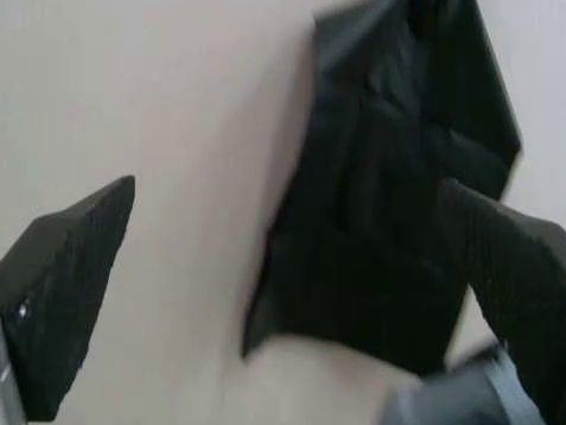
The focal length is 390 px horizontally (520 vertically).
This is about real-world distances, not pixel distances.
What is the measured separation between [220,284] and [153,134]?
14.5cm

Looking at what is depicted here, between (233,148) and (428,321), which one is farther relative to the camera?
(428,321)

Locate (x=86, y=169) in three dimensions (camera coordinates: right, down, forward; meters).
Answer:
(-0.185, -0.030, 0.347)

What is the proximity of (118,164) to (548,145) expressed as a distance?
56.2 centimetres

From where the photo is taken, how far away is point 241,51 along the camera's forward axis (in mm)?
371

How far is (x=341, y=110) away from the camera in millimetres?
384

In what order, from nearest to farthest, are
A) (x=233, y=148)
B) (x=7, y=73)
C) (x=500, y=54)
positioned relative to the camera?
(x=7, y=73) < (x=233, y=148) < (x=500, y=54)

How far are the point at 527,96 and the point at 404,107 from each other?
0.699 ft

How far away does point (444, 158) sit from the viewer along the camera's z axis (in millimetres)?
453

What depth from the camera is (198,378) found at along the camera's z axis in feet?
1.49

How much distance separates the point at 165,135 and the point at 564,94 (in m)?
0.53

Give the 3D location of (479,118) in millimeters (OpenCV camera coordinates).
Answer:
(224, -81, 454)

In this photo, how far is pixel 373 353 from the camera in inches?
19.96

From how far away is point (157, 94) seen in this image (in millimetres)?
353

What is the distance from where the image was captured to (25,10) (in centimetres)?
29.7

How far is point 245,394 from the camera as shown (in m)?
0.48

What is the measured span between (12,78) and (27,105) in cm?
1.9

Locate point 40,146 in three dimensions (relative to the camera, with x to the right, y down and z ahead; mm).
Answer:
(-217, -44, 328)

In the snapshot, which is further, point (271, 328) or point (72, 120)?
point (271, 328)

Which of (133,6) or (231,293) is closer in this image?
(133,6)

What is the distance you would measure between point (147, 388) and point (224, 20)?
31.1cm

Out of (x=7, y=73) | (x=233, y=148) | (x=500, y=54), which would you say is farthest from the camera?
(x=500, y=54)

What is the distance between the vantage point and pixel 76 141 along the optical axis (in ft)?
1.11
